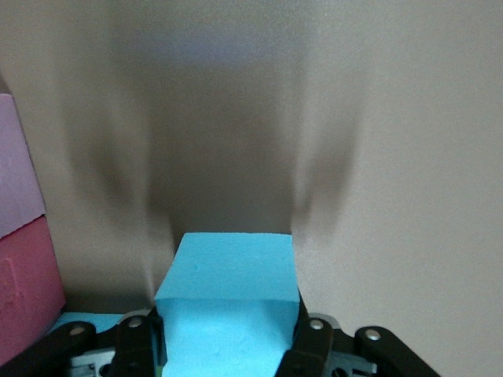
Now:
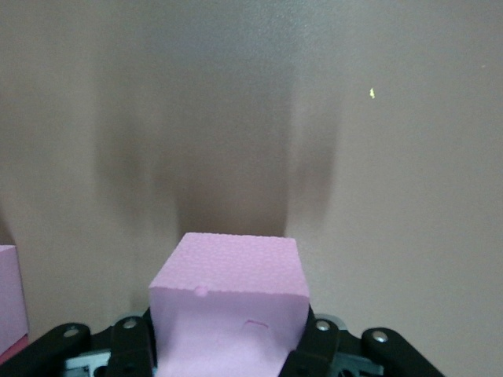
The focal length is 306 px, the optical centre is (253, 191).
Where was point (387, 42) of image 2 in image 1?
out of view
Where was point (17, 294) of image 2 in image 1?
[24, 162]
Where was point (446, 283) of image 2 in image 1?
out of view
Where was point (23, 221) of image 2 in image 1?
[16, 56]
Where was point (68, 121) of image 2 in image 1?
out of view
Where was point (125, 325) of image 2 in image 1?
on the gripper
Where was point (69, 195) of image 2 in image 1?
[74, 12]
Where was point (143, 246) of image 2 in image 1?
[182, 90]
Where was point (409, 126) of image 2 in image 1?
out of view
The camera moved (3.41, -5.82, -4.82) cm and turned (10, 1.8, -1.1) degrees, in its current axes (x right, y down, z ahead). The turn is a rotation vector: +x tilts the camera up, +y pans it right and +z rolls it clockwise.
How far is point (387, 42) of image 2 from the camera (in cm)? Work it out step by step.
Same point in image 1: out of view, so can't triangulate
Depth ≈ 17.6 cm
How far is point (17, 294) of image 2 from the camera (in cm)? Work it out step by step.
Same point in image 1: (24, 162)
Lens distortion: small
Without the rotation = (24, 162) rotated by (-10, -1.8, 1.1) degrees = (9, 211)
Disparity in y = 211 - 294 = -83 px
Pixels from centre = 211 - 191 = 20 px
Depth = (focal length × move down - pixels from centre × move ahead) / disparity = (306 × (-5.82) - 20 × (-4.82)) / (-83) = (-1780.92 - (-96.4)) / (-83) = -1684.52 / (-83) = 20.3 cm
